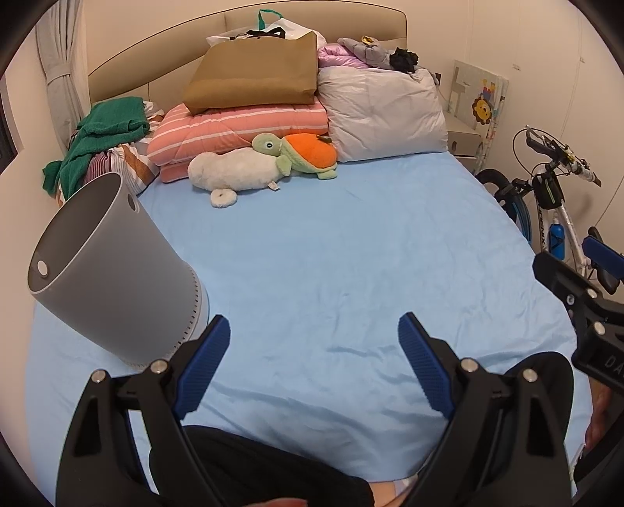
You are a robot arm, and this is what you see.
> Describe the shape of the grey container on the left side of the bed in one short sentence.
It is a cylinder with a round open top.
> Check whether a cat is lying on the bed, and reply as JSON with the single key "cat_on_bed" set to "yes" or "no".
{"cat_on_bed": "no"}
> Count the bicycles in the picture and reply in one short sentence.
There is one bicycle.
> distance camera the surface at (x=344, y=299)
43.4cm.
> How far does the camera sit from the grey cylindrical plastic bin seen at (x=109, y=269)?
19.4cm.
